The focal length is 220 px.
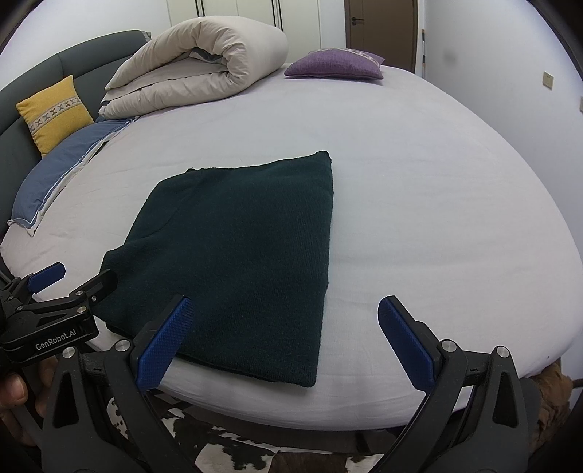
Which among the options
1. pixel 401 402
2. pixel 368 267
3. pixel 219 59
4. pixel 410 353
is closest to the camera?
pixel 410 353

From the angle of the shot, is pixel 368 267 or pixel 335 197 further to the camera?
pixel 335 197

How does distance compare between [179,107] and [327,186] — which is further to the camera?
[179,107]

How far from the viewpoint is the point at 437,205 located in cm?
26.6

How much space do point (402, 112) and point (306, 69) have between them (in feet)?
1.645

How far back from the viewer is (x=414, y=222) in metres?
0.251

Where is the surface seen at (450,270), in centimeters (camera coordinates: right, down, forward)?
(18.6, 4.3, 20.1)

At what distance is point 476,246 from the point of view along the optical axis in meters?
0.214

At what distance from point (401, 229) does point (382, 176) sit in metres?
0.108

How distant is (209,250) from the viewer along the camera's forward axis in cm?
20.2

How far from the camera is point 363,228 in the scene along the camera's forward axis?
0.832 feet

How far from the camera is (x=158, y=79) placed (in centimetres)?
66.3

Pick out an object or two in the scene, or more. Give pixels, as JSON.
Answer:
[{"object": "cowhide rug", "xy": [226, 447]}]

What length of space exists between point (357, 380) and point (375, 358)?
0.97 inches

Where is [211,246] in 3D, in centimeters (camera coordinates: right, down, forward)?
(-7.0, 1.3, 20.4)

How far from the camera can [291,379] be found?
0.130 meters

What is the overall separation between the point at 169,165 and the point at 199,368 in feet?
1.284

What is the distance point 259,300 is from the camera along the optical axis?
0.162 m
